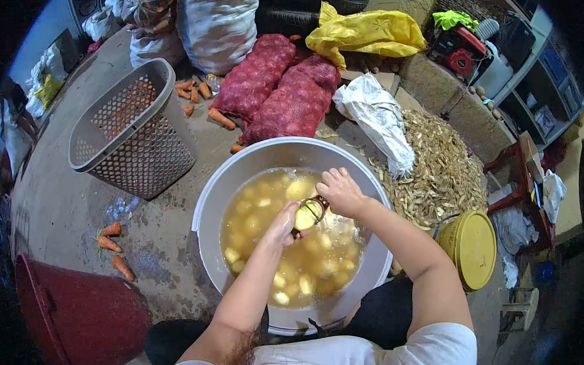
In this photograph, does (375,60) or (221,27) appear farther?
(375,60)

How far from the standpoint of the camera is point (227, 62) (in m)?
0.83

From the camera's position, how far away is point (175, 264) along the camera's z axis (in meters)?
0.61

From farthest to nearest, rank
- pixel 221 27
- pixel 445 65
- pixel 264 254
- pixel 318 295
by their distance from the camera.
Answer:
pixel 445 65
pixel 221 27
pixel 318 295
pixel 264 254

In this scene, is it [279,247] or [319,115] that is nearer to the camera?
[279,247]

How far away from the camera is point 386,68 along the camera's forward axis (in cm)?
116.1

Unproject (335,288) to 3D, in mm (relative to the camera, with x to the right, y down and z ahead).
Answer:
(141, 341, 563)

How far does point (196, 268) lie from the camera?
61.4 centimetres

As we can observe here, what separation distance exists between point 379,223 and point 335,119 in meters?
0.68

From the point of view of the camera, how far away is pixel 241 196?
0.66m

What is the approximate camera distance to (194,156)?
0.73m

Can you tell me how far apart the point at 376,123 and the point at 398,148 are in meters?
0.14

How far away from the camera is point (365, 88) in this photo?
849 millimetres

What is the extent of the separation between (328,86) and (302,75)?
5.12 inches

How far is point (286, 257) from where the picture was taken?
0.59 meters

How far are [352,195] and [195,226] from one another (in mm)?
412

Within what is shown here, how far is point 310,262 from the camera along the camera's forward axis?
1.940 ft

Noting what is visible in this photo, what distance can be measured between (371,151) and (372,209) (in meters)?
0.56

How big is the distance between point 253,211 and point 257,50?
0.79m

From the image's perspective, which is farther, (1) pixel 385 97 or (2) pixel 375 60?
(2) pixel 375 60

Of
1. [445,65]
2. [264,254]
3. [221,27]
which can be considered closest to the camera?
[264,254]

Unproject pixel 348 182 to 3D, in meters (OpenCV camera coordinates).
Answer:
(0.123, 0.001, 0.422)

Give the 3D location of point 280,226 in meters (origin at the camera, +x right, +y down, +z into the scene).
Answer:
(-0.023, 0.087, 0.384)
